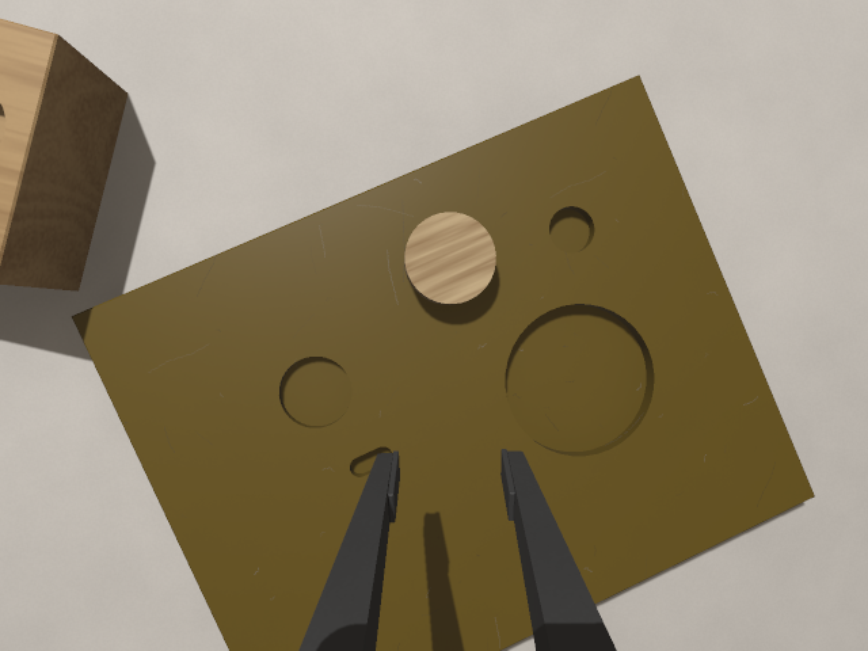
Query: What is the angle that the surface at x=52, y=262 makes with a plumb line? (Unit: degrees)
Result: 0
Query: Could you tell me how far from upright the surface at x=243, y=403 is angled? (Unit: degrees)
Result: 90
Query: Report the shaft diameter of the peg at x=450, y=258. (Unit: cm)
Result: 3
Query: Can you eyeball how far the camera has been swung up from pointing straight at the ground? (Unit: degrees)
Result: 4
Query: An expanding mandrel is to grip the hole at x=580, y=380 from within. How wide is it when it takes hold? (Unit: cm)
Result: 5
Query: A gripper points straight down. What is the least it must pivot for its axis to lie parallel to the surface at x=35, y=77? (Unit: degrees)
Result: 89
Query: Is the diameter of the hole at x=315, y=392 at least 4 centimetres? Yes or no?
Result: No
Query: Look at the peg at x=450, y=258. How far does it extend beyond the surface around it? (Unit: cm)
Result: 1
